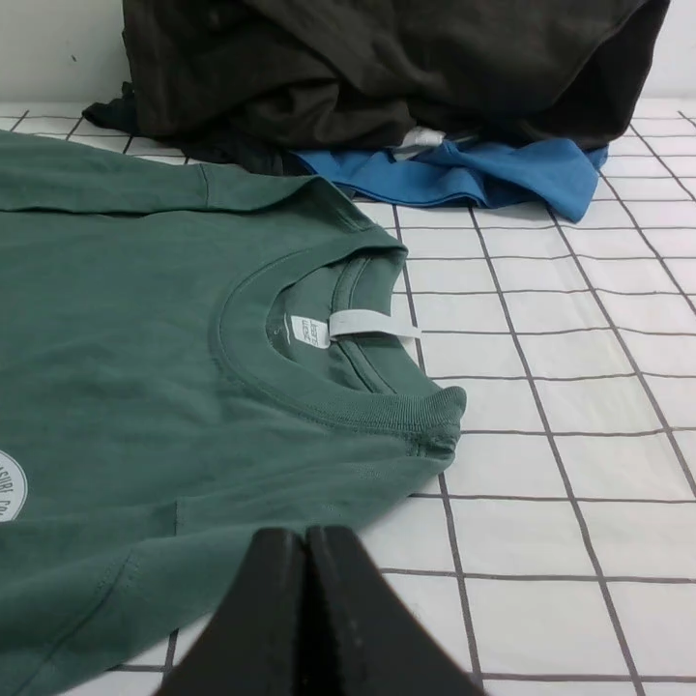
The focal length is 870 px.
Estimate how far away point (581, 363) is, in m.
0.414
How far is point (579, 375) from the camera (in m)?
0.406
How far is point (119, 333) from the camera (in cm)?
43.6
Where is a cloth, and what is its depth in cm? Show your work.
Pixel: (492, 175)
Edge pixels: (297, 155), (597, 182)
Span in pixels = √((597 − 297)² + (182 − 155)²) = 301 px
Physical span ≈ 19.4 cm
Depth = focal length × physical span ÷ span in pixels = 870 × 19.4 ÷ 301 = 56.1 cm
